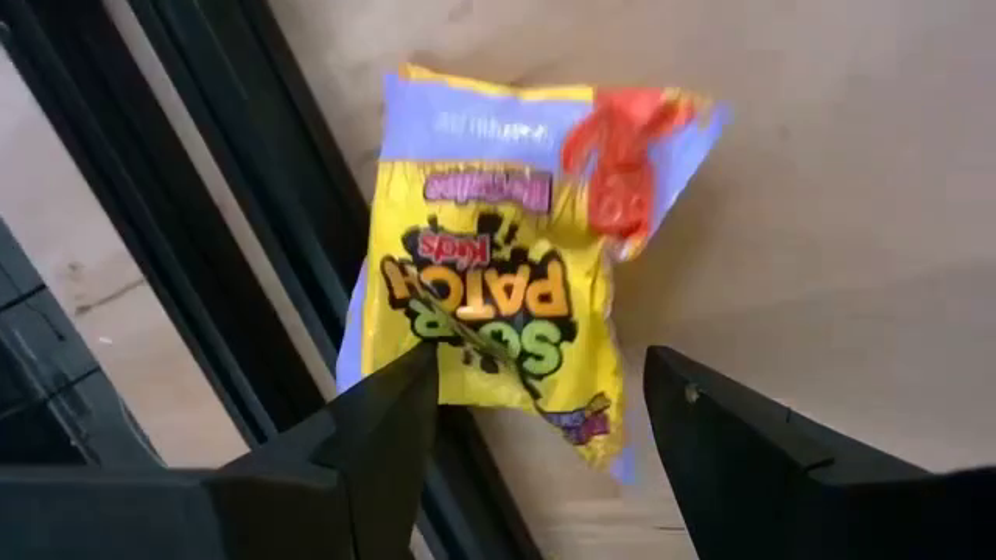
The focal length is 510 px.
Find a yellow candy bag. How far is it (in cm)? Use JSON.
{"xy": [632, 140], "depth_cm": 8.1}
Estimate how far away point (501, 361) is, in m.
0.10
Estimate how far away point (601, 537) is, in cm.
14.0
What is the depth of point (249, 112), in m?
0.12
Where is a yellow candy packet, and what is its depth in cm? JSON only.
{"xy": [514, 280], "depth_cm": 8.9}
